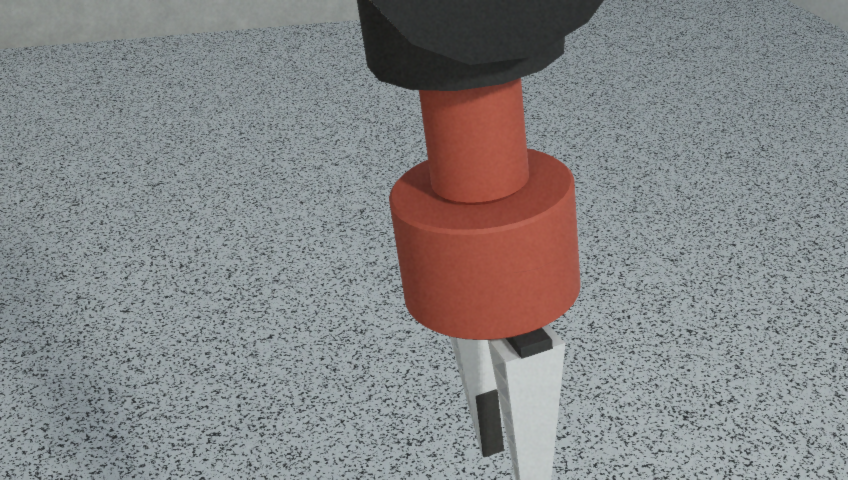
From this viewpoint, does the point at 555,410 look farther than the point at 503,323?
Yes

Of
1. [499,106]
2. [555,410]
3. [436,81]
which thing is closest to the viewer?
[436,81]

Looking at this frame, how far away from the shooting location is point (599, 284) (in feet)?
7.566

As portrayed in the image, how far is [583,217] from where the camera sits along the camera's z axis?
257.7 cm

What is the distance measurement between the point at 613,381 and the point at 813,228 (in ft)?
2.688

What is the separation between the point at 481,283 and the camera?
0.458 metres

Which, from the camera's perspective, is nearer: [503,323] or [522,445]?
[503,323]

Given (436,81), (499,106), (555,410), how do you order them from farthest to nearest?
(555,410), (499,106), (436,81)

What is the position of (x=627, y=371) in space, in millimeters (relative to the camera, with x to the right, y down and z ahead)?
(386, 249, 2029)

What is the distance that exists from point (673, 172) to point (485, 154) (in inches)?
95.67

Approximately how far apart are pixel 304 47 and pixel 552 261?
10.902 ft

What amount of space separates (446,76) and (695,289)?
196.6cm

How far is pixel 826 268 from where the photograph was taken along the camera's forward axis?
7.740ft

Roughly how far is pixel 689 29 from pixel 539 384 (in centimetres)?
355.9

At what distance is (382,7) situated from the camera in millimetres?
368

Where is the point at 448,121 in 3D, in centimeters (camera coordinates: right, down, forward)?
(1.0, -4.9, 44.4)

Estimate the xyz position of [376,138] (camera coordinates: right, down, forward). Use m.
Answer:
(-0.133, -0.284, 2.999)

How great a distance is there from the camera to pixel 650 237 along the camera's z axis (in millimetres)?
2488

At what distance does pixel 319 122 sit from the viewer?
3.102 metres

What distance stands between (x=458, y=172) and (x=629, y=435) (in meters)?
1.497

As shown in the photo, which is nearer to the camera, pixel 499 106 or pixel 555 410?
pixel 499 106

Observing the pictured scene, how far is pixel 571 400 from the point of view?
6.406ft

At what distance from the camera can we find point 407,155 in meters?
2.897
